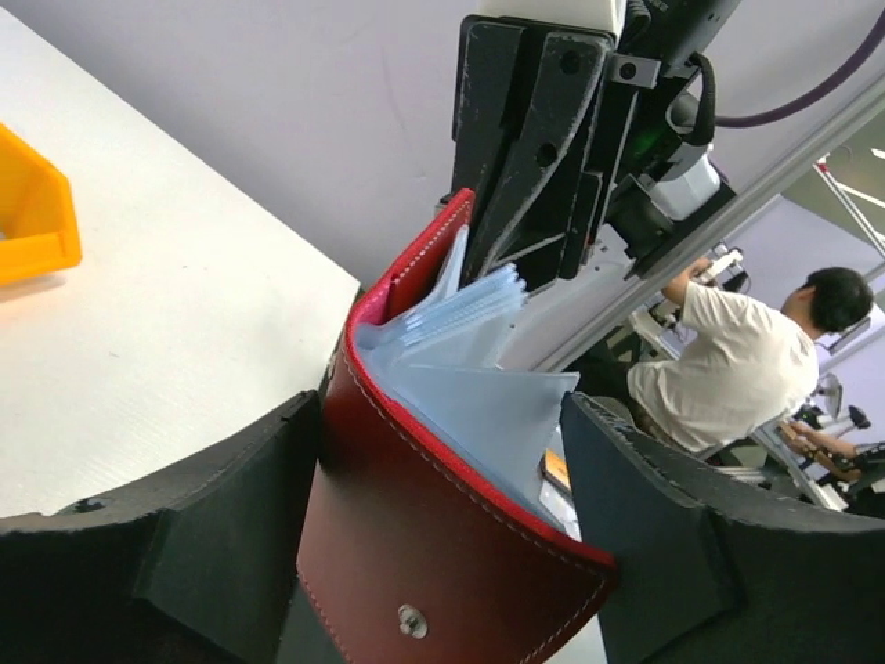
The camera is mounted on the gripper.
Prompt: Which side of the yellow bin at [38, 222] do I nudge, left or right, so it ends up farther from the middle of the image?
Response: right

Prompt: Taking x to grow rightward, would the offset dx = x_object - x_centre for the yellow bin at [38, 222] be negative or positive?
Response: negative

